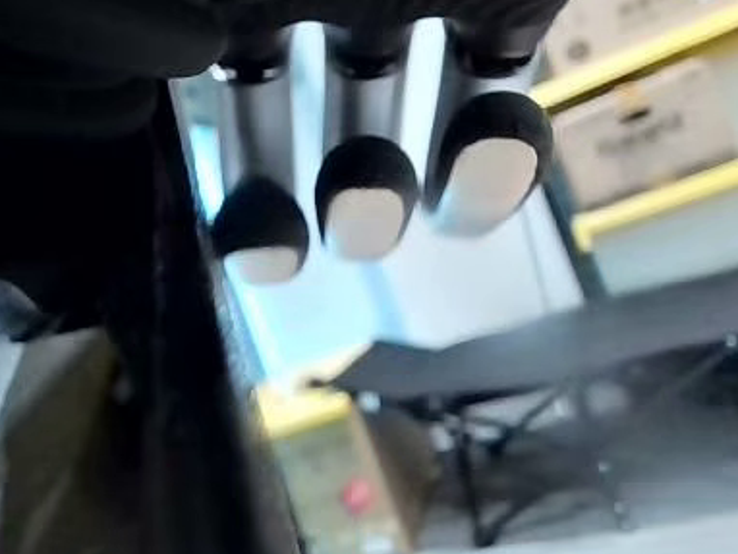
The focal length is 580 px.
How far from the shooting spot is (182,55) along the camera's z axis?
0.063 meters

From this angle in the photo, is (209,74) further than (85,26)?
Yes

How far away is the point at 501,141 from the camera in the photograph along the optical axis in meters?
0.109

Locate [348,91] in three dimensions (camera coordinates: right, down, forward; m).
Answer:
(-0.004, -0.035, 0.110)

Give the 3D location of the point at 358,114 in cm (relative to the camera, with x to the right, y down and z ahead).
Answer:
(-0.2, -3.2, 11.6)

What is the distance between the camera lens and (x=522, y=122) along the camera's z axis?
4.32 inches

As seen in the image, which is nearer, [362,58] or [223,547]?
[223,547]

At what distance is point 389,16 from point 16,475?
87 mm

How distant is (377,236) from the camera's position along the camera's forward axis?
126 millimetres

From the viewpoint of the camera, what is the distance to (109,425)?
75 mm

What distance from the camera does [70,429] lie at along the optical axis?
7.7 cm

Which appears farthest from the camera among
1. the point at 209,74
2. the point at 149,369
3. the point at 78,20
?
the point at 209,74

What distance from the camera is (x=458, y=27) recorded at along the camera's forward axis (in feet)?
0.325

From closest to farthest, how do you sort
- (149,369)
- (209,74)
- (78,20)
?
(78,20)
(149,369)
(209,74)

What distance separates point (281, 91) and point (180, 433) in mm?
69

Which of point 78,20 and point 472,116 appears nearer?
point 78,20

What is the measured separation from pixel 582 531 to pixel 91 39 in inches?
53.58

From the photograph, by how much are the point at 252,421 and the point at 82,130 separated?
41mm

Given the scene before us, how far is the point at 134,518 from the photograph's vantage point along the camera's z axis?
0.066m

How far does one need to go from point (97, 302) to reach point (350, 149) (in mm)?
59

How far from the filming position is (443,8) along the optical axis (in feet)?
0.298

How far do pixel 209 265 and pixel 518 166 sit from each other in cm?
6.1

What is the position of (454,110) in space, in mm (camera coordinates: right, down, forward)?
(16, -31, 112)
